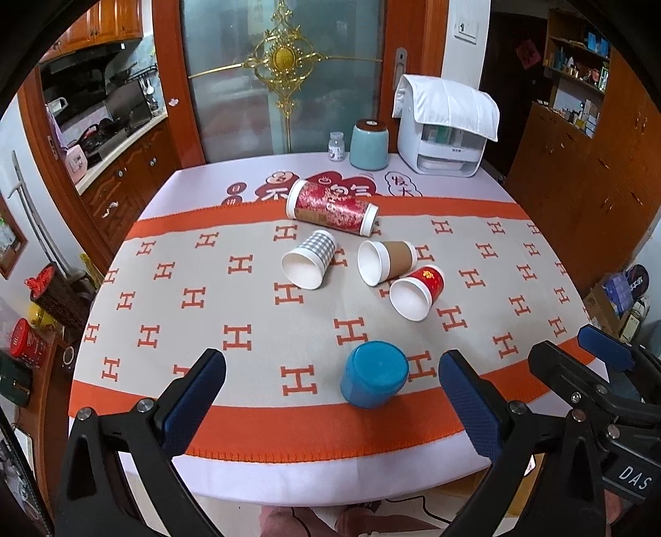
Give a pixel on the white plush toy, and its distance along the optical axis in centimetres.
Not in the image
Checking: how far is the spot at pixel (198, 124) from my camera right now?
66.5 cm
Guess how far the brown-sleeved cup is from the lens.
38.9 cm
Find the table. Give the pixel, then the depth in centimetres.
(288, 474), 25.0 cm
